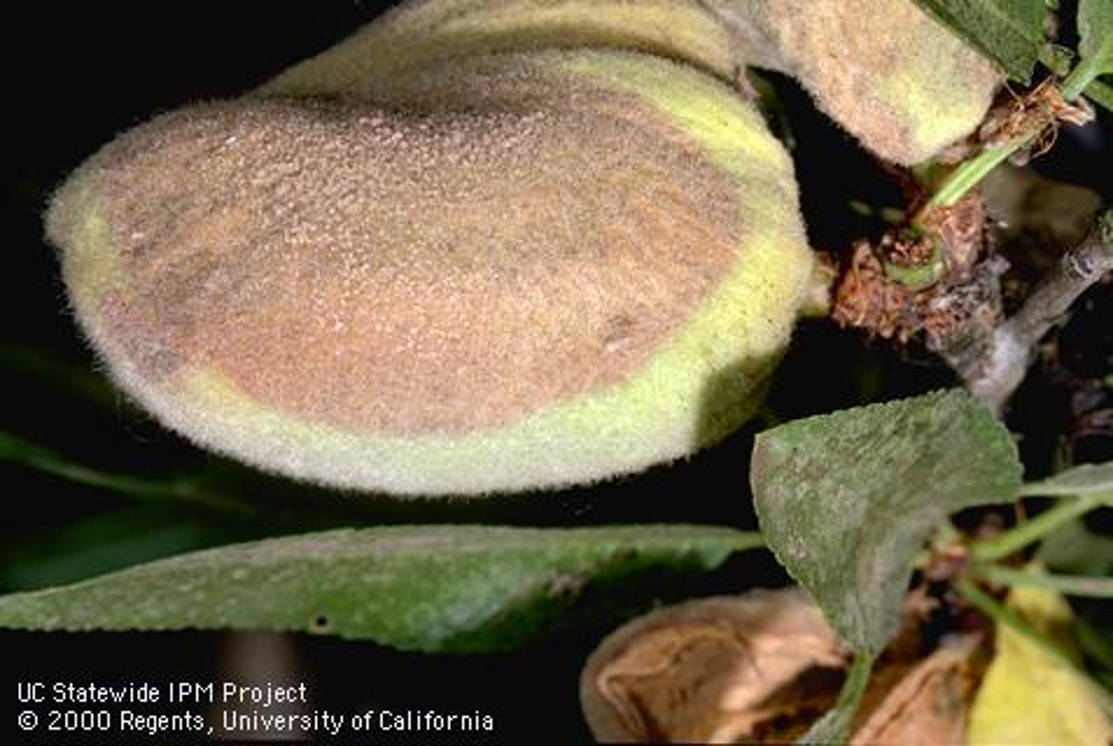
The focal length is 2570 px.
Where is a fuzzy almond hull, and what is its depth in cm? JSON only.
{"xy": [372, 276], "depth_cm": 13.6}
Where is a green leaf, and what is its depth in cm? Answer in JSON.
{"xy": [873, 497], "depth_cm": 14.1}
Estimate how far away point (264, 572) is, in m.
0.17
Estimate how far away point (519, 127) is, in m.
0.14
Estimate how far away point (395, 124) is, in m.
0.14
